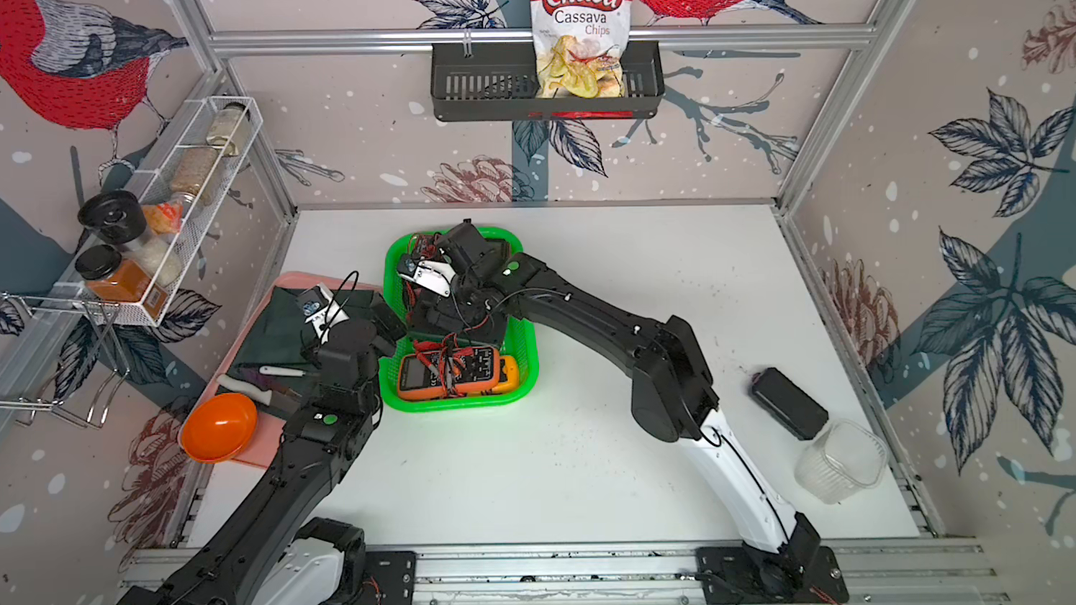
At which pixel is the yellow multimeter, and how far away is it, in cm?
(508, 382), 89.6 cm
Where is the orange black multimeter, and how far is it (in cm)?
(455, 370), 86.4 cm
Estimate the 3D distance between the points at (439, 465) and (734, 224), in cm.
83.5
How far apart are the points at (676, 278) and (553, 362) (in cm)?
33.3
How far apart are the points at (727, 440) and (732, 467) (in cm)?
3.2
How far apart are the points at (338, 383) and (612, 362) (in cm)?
32.9
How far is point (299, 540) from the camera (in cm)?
63.8
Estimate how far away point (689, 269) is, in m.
1.110
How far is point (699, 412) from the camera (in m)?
0.633
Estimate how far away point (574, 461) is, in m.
0.858
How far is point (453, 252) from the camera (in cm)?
74.8
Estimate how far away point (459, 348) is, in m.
0.901
